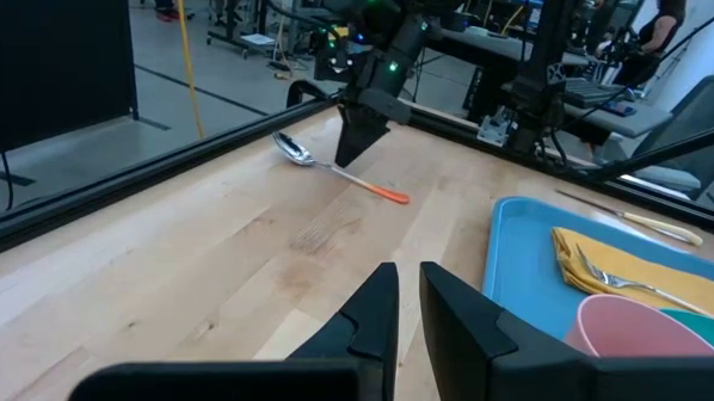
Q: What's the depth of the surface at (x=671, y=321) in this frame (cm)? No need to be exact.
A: 21
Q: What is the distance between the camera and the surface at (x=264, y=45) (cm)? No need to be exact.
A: 411
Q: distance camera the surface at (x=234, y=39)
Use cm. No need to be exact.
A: 426
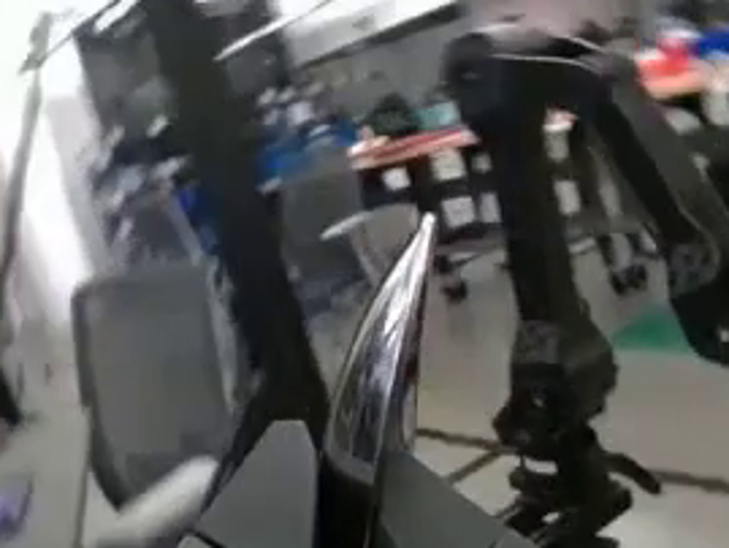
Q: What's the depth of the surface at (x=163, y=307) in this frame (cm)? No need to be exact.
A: 178
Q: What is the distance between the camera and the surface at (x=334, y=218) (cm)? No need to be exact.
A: 423
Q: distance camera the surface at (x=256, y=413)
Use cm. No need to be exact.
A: 56
